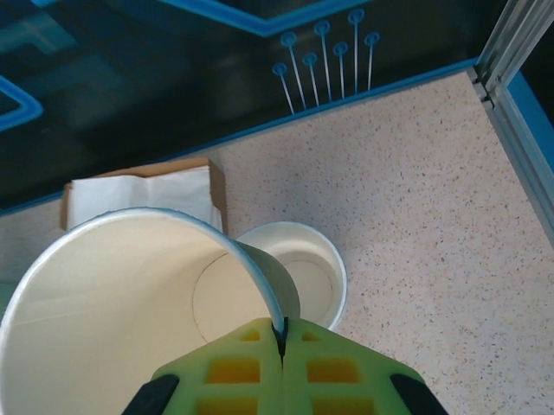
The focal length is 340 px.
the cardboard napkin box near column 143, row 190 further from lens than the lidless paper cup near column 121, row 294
Yes
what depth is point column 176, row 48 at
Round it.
Roughly 34 cm.
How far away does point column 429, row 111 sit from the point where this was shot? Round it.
44 cm or so.
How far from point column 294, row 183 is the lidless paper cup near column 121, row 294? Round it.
Straight line: 33 cm.
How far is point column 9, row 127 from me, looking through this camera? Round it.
Close to 39 cm.
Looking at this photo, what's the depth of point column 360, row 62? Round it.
Depth: 42 cm.
